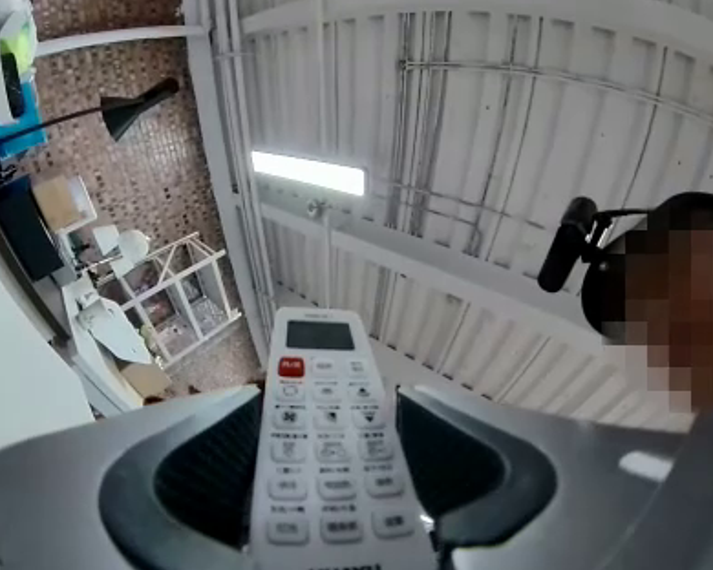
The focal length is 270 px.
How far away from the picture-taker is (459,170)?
192.9 centimetres

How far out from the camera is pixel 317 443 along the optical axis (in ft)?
0.311

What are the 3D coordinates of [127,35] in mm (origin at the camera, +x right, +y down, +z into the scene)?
(-1834, -2025, 1257)

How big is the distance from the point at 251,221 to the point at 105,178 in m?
1.647

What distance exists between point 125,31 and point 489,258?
359.4 centimetres

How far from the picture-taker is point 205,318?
3.261m

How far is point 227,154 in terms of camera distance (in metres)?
2.774

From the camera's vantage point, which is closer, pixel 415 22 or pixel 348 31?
pixel 415 22

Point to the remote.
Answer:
(326, 459)

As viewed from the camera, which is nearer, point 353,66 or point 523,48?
point 523,48

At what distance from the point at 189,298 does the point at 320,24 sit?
3.286 m

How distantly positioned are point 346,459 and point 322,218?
8.151 ft

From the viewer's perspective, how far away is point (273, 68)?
2.191 meters

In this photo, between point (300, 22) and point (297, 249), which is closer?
point (300, 22)

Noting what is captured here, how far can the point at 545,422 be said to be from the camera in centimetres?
7.9

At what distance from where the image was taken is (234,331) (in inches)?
168.64

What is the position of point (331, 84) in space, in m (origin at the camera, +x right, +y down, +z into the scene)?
(-0.175, -1.718, 2.019)

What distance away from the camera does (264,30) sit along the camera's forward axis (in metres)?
1.807
